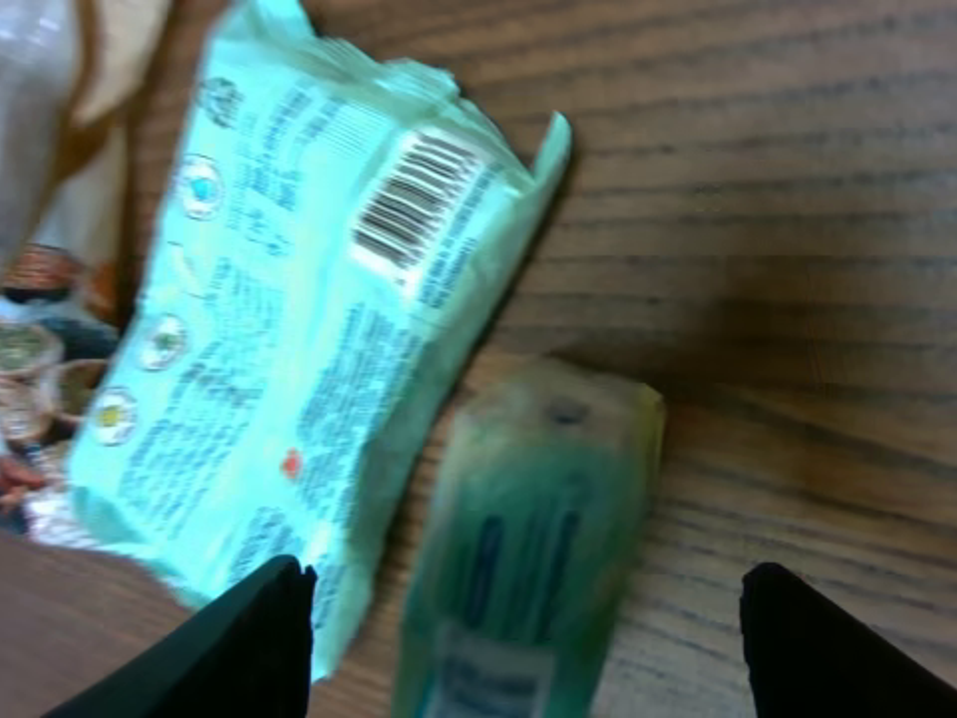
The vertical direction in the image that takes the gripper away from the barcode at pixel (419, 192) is down.
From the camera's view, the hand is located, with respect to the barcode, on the right.
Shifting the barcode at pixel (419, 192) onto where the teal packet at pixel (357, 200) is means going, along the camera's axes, 1.1 centimeters left, 0.1 centimeters down and 0.1 centimeters forward.
